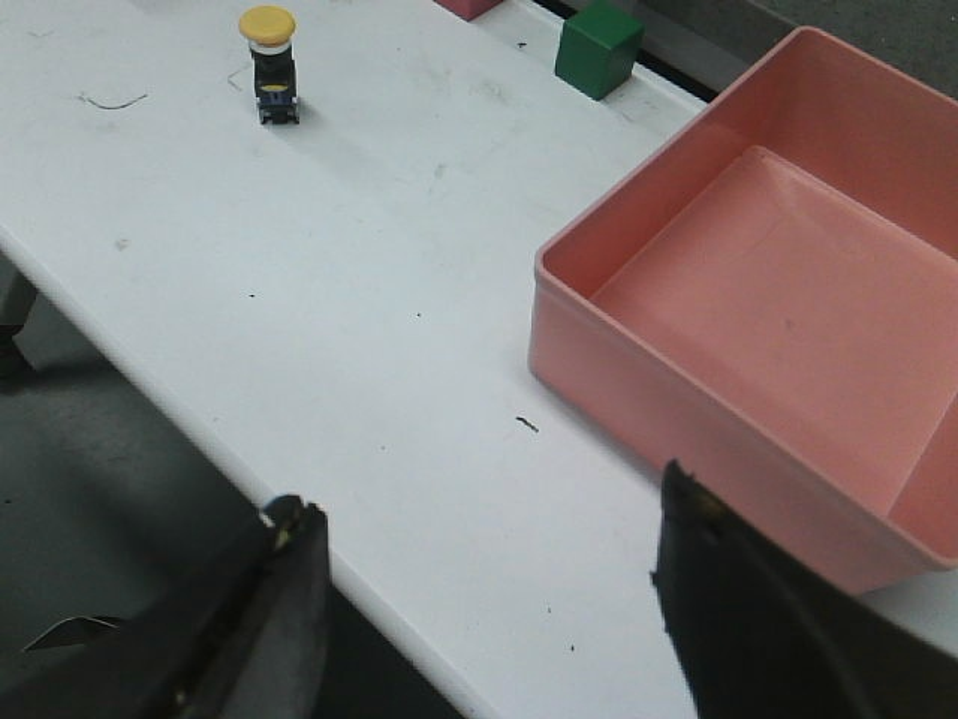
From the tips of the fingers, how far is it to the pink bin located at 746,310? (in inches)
approx 16.8 inches
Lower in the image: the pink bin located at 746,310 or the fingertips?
the fingertips
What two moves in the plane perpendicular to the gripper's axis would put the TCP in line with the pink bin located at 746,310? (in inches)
7.0 inches to the right; 3.3 inches down
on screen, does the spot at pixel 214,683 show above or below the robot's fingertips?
below
